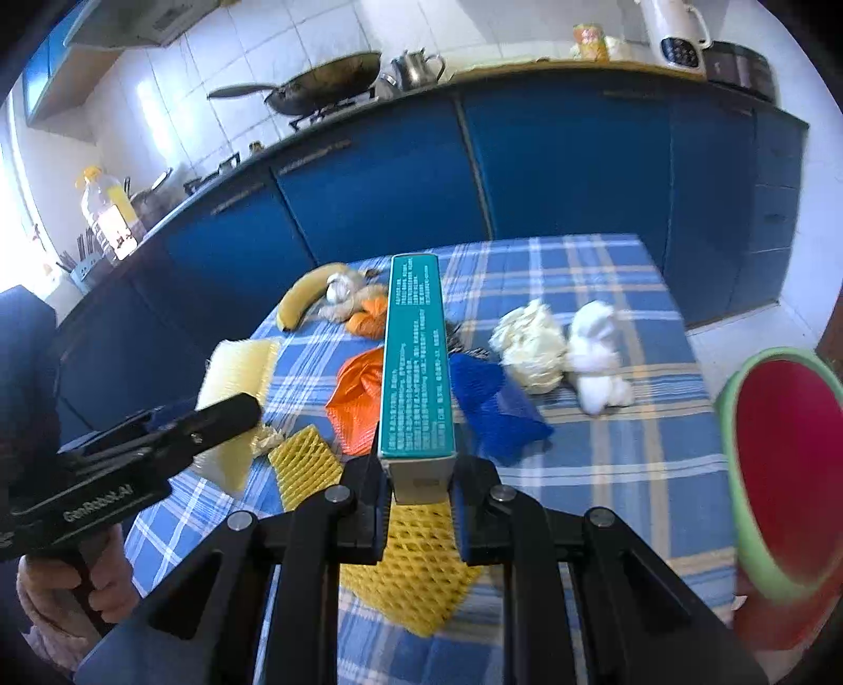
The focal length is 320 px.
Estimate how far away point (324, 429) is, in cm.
27.3
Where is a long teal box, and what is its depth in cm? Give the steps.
Location: (417, 358)
Edge pixels: (383, 378), (448, 378)
Size in pixels = 448 - 383 = 65 px
Real size ≈ 1.8 cm
Distance = focal length * real size / size in pixels = 320 * 1.8 / 65 = 8.9 cm
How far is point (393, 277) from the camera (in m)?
0.121
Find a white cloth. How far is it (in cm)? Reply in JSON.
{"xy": [596, 347], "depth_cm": 19.9}
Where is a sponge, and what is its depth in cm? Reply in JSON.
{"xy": [237, 368], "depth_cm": 16.1}
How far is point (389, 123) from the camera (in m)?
0.478
